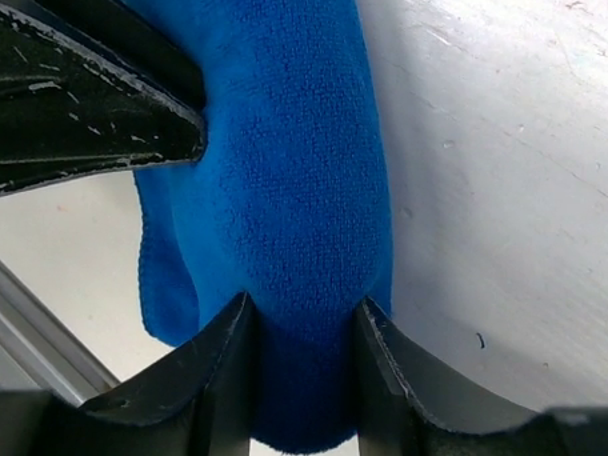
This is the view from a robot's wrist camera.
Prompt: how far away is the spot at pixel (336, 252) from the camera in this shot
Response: 12.8 cm

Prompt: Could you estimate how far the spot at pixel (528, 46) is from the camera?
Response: 14.3 cm

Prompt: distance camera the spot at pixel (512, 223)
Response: 15.2 cm

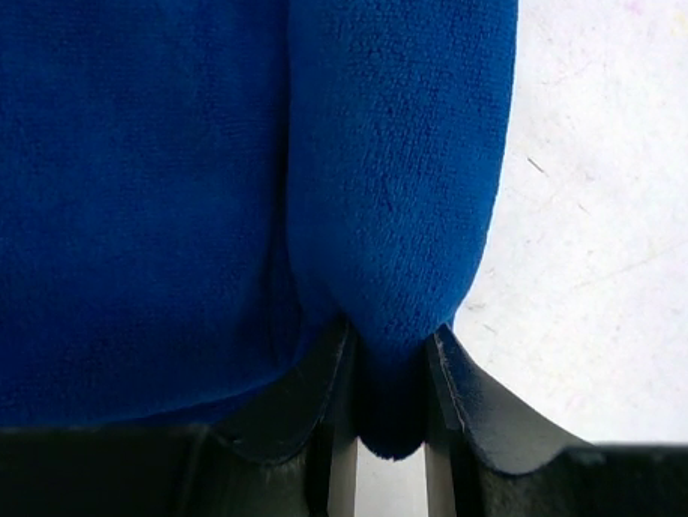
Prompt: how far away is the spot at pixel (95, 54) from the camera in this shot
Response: 13.3 cm

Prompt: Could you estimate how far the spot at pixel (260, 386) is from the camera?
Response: 15.8 cm

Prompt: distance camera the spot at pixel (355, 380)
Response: 9.9 cm

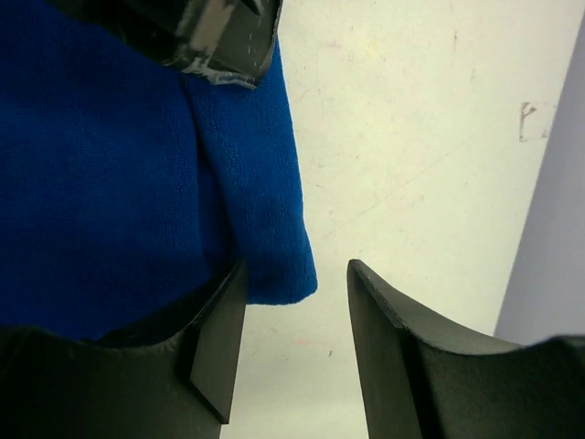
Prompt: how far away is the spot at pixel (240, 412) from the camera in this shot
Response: 22.0 cm

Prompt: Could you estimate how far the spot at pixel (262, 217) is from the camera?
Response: 15.4 cm

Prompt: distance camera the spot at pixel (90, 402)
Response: 4.5 cm

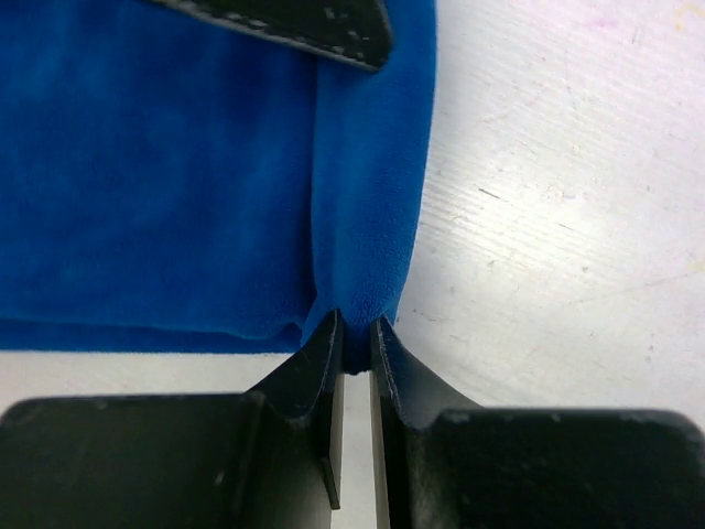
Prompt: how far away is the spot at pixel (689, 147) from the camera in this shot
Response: 17.9 cm

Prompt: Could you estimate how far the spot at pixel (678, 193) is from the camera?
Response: 18.1 cm

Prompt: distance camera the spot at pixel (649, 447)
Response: 3.1 cm

